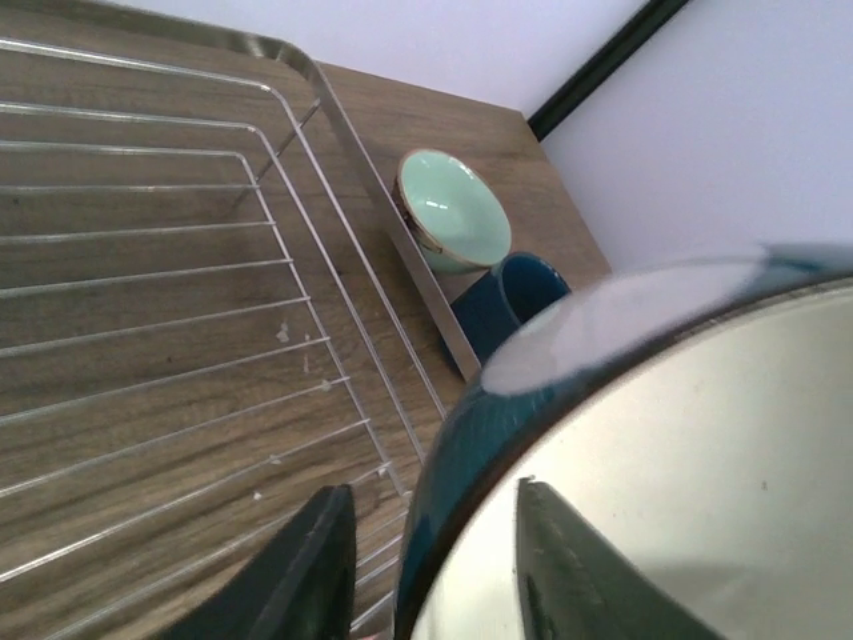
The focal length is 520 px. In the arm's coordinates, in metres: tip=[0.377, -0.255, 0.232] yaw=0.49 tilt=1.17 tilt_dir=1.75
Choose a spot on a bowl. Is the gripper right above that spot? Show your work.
Bowl: pixel (455, 216)
Spot straight below the gripper: (154, 629)
Gap right in the image ≈ 0.151 m
Gap up in the image ≈ 0.334 m
Image right, in the arm's axes = (cos(yaw), sin(yaw)) = (cos(0.49), sin(0.49)) = (0.882, 0.471)
Image up, in the arm's axes = (-sin(yaw), cos(yaw)) = (-0.471, 0.882)
Move = gap right · image right + gap up · image up = 0.151 · (0.882, 0.471) + 0.334 · (-0.471, 0.882) = (-0.024, 0.366) m
New position = tip + move = (0.377, -0.255) + (-0.024, 0.366) = (0.353, 0.111) m
Length of the move = √((-0.024)² + 0.366²) = 0.367 m
Lined up (within 0.02 m)? 0.367 ≥ 0.02, so no
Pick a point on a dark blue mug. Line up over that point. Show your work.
Dark blue mug: pixel (523, 286)
Spot straight below the gripper: (154, 629)
Gap right in the image ≈ 0.190 m
Gap up in the image ≈ 0.246 m
Image right, in the arm's axes = (cos(yaw), sin(yaw)) = (cos(0.49), sin(0.49)) = (0.882, 0.471)
Image up, in the arm's axes = (-sin(yaw), cos(yaw)) = (-0.471, 0.882)
Move = gap right · image right + gap up · image up = 0.190 · (0.882, 0.471) + 0.246 · (-0.471, 0.882) = (0.052, 0.306) m
New position = tip + move = (0.377, -0.255) + (0.052, 0.306) = (0.429, 0.051) m
Length of the move = √(0.052² + 0.306²) = 0.310 m
Already lined up (within 0.02 m)? 0.310 ≥ 0.02, so no
